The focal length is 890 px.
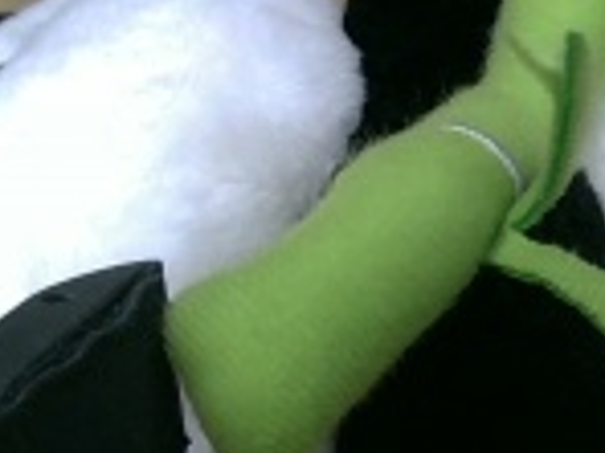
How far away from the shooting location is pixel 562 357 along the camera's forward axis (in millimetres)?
129

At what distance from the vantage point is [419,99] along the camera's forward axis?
0.156m

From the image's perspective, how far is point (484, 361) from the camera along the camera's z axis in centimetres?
13.3

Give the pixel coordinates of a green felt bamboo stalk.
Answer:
(402,255)

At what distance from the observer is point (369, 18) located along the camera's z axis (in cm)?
16.1
